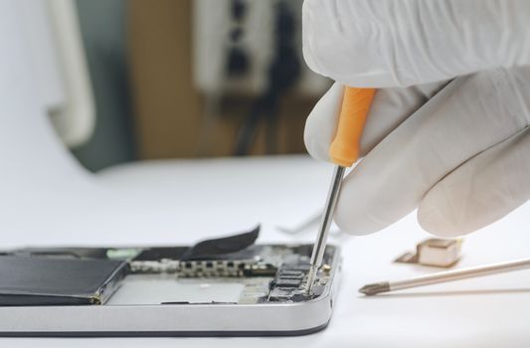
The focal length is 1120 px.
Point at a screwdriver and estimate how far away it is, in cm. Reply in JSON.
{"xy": [341, 160], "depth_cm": 32.3}
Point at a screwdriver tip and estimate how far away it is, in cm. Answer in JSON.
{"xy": [375, 288], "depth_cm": 34.3}
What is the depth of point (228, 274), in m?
0.352
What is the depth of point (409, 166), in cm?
33.1
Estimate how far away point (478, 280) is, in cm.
35.0
